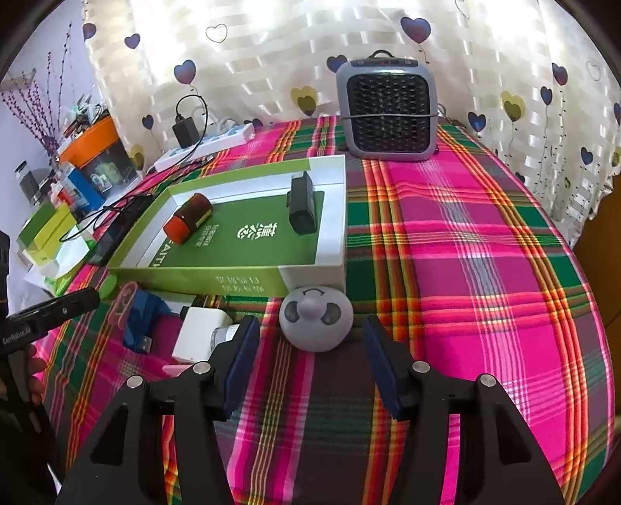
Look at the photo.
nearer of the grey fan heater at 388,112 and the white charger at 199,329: The white charger
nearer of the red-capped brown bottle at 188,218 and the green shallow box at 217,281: The green shallow box
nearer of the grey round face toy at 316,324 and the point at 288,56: The grey round face toy at 316,324
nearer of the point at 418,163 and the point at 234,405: The point at 234,405
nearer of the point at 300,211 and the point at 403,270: The point at 403,270
